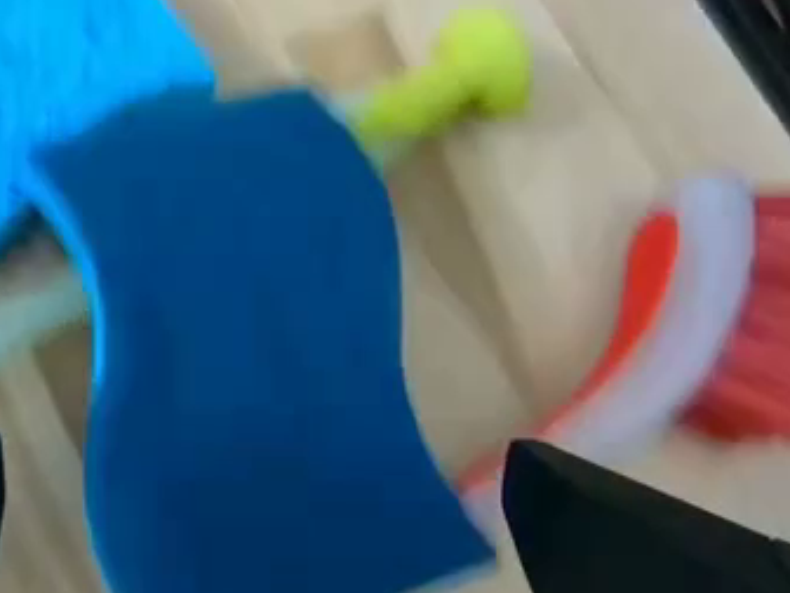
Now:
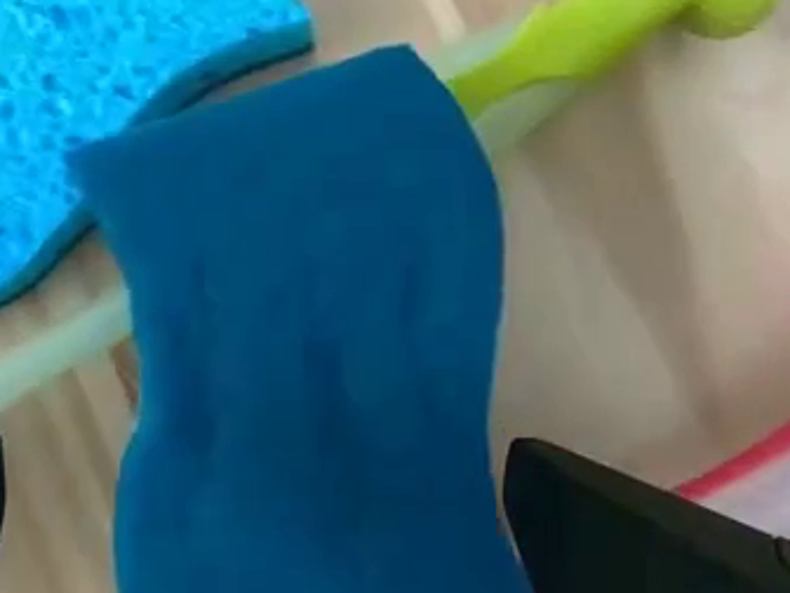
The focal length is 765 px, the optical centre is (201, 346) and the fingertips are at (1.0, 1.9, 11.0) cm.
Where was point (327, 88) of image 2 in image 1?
[246, 112]
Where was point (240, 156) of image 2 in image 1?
[183, 156]
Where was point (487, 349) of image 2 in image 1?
[396, 328]
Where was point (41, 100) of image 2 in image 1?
out of view
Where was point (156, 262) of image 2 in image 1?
[112, 242]
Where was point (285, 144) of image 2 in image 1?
[220, 149]
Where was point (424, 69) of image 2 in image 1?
[320, 107]
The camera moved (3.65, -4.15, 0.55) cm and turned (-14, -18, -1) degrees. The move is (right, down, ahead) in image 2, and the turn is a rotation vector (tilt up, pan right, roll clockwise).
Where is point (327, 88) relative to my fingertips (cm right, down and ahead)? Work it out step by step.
In image 1: (246, 112)
Lens distortion: small
Corrected for the turn = (246, 112) rotated by (14, 18, 1) degrees = (530, -141)
Disparity in y = -141 - 88 = -229 px
Pixels from centre = -141 - 346 = -487 px
Depth = (focal length × move down - pixels from centre × move ahead) / disparity = (765 × (-4.15) - (-487) × 0.55) / (-229) = (-3174.75 - (-267.85)) / (-229) = -2906.9 / (-229) = 12.7 cm
Right of the camera = (x - centre x) × depth / focal length = (327 - 201) × 12.7 / 765 = 2.1 cm
Down from the camera = (y - centre y) × depth / focal length = (88 - 346) × 12.7 / 765 = -4.3 cm
Offset = (right, down, depth) - fingertips = (2.1, -4.3, 12.7) - (1.0, 1.9, 11.0) = (1.1, -6.2, 1.7) cm
Between the fingers? no
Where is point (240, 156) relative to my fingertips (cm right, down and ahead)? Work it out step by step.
In image 1: (183, 156)
Lens distortion: small
Corrected for the turn = (183, 156) rotated by (14, 18, 1) degrees = (448, -74)
Disparity in y = -74 - 156 = -230 px
Pixels from centre = -74 - 346 = -420 px
Depth = (focal length × move down - pixels from centre × move ahead) / disparity = (765 × (-4.15) - (-420) × 0.55) / (-230) = (-3174.75 - (-231)) / (-230) = -2943.75 / (-230) = 12.8 cm
Right of the camera = (x - centre x) × depth / focal length = (240 - 201) × 12.8 / 765 = 0.7 cm
Down from the camera = (y - centre y) × depth / focal length = (156 - 346) × 12.8 / 765 = -3.2 cm
Offset = (right, down, depth) - fingertips = (0.7, -3.2, 12.8) - (1.0, 1.9, 11.0) = (-0.3, -5.1, 1.8) cm
Between the fingers? no
